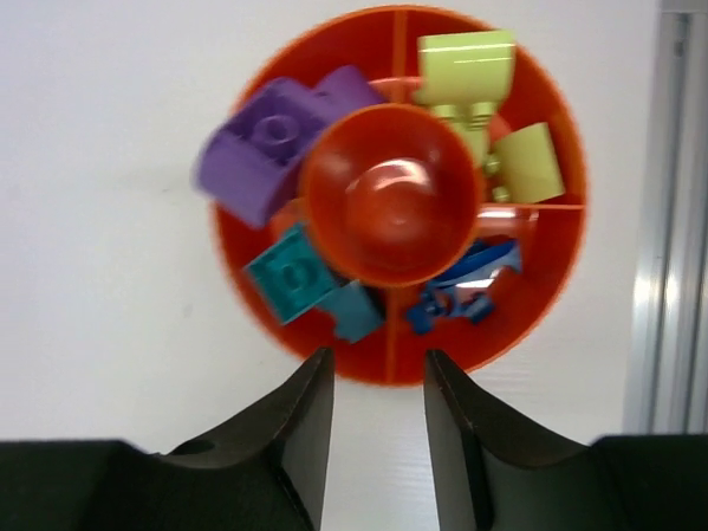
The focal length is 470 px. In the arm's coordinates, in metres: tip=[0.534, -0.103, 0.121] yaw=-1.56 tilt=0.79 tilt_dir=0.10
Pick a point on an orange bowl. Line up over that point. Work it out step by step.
Orange bowl: at (572, 251)
Going straight down, the gripper lands at: (388, 333)
Offset right in the image ≈ 0.073 m
Offset up in the image ≈ 0.034 m
Image right, in the arm's axes = (cos(yaw), sin(yaw)) = (cos(-1.56), sin(-1.56)) = (0.011, -1.000)
Image up, in the arm's axes = (-sin(yaw), cos(yaw)) = (1.000, 0.011)
Move = offset right × image right + offset up × image up = 0.073 × (0.011, -1.000) + 0.034 × (1.000, 0.011) = (0.035, -0.073) m
Goal = tip + move = (0.534, -0.103) + (0.035, -0.073) = (0.569, -0.176) m
Length of the move = √(0.035² + (-0.073)²) = 0.081 m
Lined up already (within 0.02 m)? 0.081 ≥ 0.02, so no
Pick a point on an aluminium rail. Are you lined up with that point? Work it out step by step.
Aluminium rail: at (686, 237)
Going straight down, the gripper lands at: (388, 333)
Offset right in the image ≈ 0.178 m
Offset up in the image ≈ 0.044 m
Image right, in the arm's axes = (cos(yaw), sin(yaw)) = (cos(-1.56), sin(-1.56)) = (0.011, -1.000)
Image up, in the arm's axes = (-sin(yaw), cos(yaw)) = (1.000, 0.011)
Move = offset right × image right + offset up × image up = 0.178 × (0.011, -1.000) + 0.044 × (1.000, 0.011) = (0.046, -0.178) m
Goal = tip + move = (0.534, -0.103) + (0.046, -0.178) = (0.580, -0.281) m
Length of the move = √(0.046² + (-0.178)²) = 0.184 m
Lined up (within 0.02 m)? 0.184 ≥ 0.02, so no
